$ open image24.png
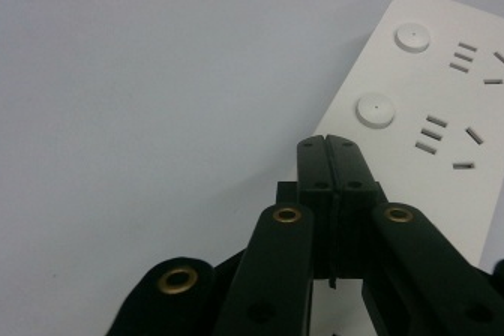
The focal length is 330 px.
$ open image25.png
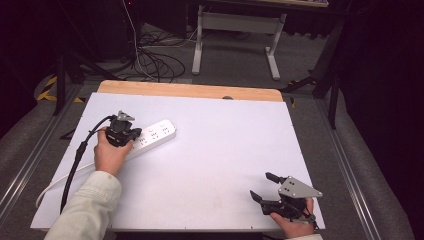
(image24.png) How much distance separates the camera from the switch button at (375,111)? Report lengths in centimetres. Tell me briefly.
12.1 centimetres from the camera.
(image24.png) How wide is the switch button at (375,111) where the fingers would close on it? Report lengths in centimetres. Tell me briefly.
Maybe 1.5 centimetres.
